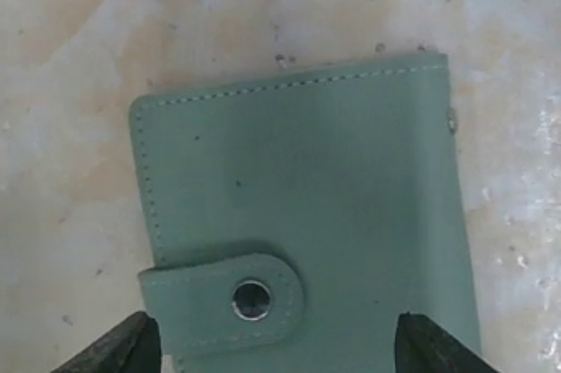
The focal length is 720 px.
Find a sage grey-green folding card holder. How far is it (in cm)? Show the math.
Location: (296, 163)
Endpoints: (146, 299), (469, 262)
Apparent size = sqrt((469 - 146)**2 + (299 - 262)**2) = 325 px
Real size ~ 8.2 cm
Distance = focal length * real size / apparent size = 720 * 8.2 / 325 = 18.2 cm
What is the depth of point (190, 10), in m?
0.182
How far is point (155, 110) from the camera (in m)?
0.183
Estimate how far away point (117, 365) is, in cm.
11.2
